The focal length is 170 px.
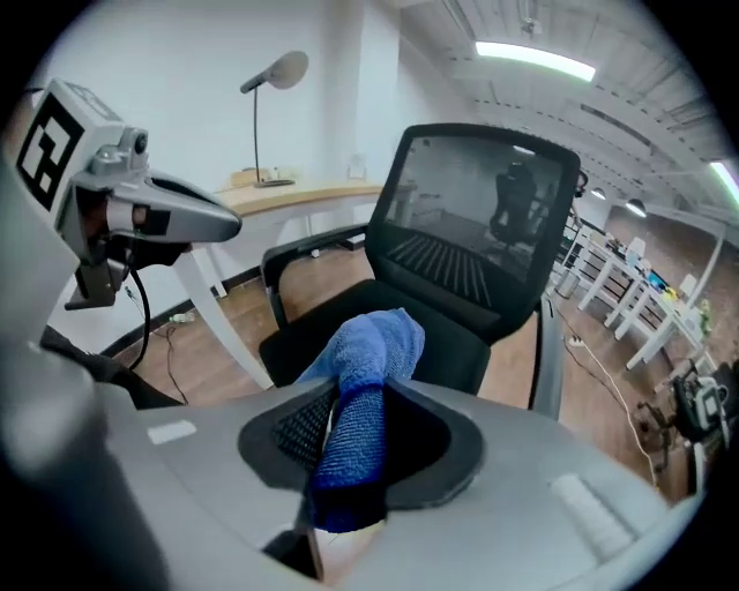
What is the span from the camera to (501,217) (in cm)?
31.4

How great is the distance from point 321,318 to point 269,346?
167 millimetres

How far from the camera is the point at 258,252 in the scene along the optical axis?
129.8cm

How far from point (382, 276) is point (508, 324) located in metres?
0.415

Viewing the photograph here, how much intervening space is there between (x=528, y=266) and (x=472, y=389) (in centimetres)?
29.9

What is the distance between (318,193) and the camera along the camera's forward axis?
0.437 meters

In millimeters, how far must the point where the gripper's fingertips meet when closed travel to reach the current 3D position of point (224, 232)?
157

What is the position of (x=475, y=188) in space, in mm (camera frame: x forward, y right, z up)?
(341, 256, 252)

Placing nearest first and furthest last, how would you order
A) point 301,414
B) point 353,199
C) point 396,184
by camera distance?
point 301,414
point 396,184
point 353,199

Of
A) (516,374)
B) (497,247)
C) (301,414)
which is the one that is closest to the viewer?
(301,414)

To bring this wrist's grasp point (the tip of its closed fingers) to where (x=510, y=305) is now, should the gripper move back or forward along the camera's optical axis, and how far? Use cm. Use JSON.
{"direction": "forward", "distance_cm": 21.4}

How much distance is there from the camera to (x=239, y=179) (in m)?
0.836

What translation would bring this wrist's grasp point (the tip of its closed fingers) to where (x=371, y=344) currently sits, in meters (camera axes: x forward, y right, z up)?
(0.004, 0.009, 0.020)

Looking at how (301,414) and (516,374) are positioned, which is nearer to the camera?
(301,414)

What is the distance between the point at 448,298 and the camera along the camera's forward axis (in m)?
0.466

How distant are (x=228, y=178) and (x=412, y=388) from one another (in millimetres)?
1476

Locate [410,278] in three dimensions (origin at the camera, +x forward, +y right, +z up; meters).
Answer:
(0.533, 0.133, 0.048)

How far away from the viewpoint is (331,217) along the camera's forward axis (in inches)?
65.89

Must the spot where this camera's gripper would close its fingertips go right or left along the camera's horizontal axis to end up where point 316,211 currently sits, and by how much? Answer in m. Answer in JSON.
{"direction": "left", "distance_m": 0.152}

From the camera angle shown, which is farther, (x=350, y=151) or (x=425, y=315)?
(x=350, y=151)

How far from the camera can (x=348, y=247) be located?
1.872 meters

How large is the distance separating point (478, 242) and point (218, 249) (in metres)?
1.539

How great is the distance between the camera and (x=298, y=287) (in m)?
1.329

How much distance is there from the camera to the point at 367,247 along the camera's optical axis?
0.556 meters

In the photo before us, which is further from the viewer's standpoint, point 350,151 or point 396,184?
point 350,151

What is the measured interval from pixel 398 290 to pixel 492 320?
319mm

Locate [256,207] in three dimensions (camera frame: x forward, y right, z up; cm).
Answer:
(34.1, -25.7, 20.2)
